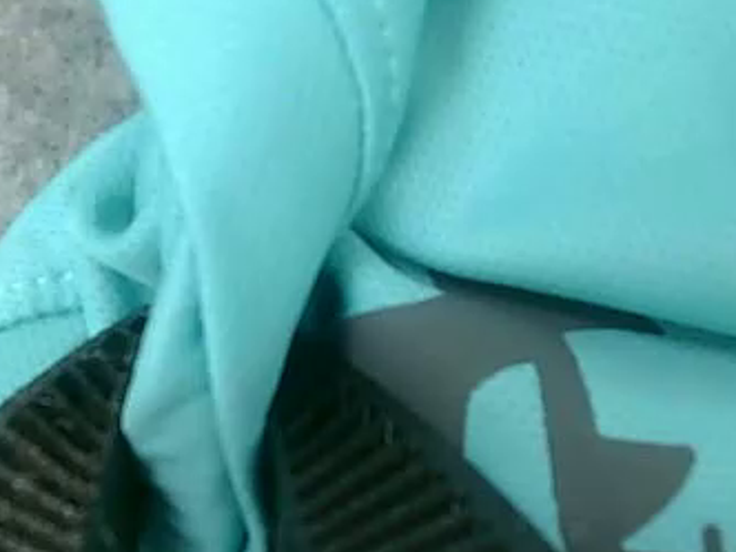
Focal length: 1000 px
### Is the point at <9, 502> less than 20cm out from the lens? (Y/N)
Y

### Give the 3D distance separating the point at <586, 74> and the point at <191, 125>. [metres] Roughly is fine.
0.05

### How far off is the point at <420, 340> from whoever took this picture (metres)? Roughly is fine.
0.12

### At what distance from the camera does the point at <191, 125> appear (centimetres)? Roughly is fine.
9

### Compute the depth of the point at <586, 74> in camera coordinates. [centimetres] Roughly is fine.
11

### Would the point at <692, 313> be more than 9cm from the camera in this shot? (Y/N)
Y

